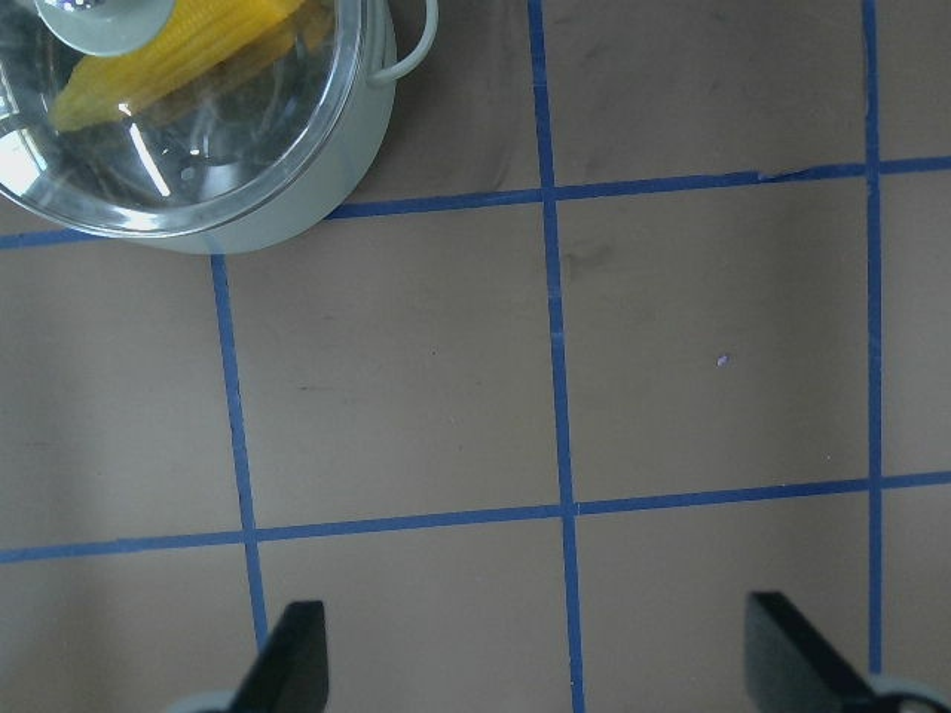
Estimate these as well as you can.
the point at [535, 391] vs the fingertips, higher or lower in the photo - higher
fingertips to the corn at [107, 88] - 40.4 centimetres
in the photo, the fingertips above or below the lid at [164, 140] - below
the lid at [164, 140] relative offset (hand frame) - left by 21.8 centimetres / up by 17.2 centimetres / forward by 30.3 centimetres
